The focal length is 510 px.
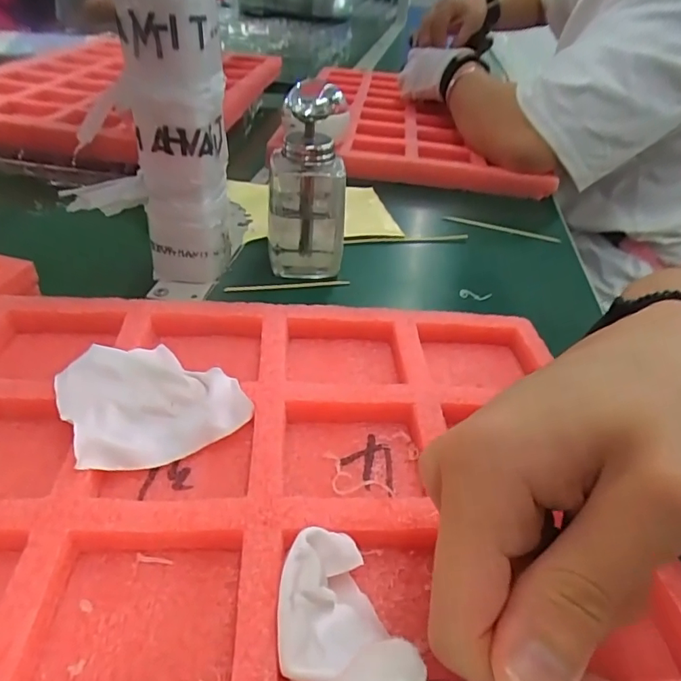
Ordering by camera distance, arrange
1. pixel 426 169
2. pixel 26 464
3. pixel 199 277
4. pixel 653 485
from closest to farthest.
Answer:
pixel 653 485 → pixel 26 464 → pixel 199 277 → pixel 426 169

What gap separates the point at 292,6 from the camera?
159.2cm

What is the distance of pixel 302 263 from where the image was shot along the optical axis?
40.7cm

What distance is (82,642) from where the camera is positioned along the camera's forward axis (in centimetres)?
17.5

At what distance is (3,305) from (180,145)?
0.462 feet

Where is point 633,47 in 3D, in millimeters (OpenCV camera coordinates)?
(306, -305, 530)

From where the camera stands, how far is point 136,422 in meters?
0.239

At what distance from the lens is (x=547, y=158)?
0.571 m

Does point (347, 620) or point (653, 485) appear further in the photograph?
point (347, 620)

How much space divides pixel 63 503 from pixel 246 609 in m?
0.085

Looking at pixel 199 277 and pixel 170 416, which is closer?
pixel 170 416

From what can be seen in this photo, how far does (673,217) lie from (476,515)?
0.712 m

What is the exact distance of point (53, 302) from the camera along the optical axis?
29.7 cm

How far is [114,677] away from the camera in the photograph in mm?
167

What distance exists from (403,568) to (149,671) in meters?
0.098

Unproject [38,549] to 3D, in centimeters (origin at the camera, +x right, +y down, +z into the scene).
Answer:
(-11.0, 7.6, 18.5)

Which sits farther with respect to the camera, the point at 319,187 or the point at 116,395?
the point at 319,187

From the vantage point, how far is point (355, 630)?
0.176 meters

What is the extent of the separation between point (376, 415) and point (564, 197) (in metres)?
0.590

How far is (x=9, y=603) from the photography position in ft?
0.554

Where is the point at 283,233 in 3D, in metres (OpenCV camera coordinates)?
(-0.048, -0.089, 0.422)

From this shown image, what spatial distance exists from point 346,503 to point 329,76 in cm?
90.0

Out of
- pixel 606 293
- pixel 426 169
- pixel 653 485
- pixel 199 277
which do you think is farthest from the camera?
pixel 606 293
